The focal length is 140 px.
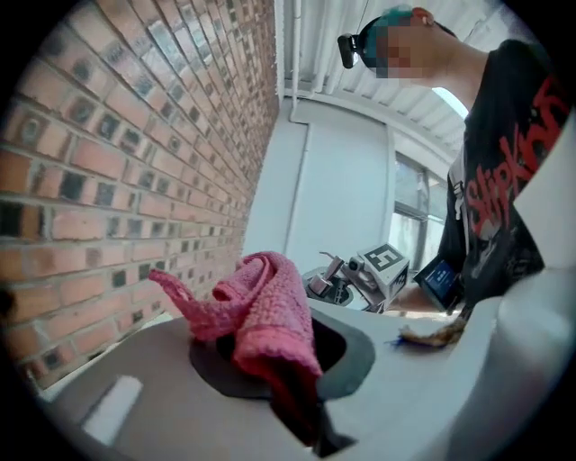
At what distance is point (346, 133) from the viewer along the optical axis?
1.228m

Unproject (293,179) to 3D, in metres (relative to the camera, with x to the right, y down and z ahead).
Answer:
(0.039, -0.460, 1.209)

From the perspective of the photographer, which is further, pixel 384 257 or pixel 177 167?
pixel 177 167

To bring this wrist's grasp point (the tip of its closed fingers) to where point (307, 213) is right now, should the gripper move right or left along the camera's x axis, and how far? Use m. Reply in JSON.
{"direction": "right", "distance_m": 0.150}

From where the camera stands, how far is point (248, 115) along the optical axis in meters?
0.637

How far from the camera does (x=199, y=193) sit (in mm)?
457

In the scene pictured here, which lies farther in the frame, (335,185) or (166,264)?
(335,185)

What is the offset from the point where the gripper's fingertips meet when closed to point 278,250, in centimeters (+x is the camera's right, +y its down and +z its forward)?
(-10.6, 13.6, 107.7)

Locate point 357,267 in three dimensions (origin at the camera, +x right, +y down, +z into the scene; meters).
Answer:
(0.115, 0.065, 0.211)

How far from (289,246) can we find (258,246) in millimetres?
272

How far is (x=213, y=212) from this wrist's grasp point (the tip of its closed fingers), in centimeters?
62.7

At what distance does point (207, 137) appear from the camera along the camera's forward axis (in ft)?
1.304

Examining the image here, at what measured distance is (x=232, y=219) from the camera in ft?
2.755

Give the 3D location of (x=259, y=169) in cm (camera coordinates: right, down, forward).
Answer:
(-26.8, -53.6, 114.4)

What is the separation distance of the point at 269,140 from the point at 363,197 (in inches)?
42.69

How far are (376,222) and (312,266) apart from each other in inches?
30.22

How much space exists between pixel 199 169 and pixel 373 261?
581mm

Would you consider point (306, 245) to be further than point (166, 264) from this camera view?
Yes

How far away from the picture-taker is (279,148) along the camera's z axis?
1216 mm

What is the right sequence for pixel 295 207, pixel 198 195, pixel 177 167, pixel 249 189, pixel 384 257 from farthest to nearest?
1. pixel 295 207
2. pixel 249 189
3. pixel 198 195
4. pixel 177 167
5. pixel 384 257

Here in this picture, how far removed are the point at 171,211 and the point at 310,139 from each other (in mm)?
1341

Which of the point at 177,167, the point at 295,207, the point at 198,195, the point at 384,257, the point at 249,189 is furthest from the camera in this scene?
the point at 295,207

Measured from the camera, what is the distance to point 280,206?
1.199 metres

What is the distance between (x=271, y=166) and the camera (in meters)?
1.209

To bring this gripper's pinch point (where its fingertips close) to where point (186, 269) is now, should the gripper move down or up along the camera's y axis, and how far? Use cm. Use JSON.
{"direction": "down", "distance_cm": 10.9}

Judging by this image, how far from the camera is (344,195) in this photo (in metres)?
1.205

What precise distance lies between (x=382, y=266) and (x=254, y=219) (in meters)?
1.116
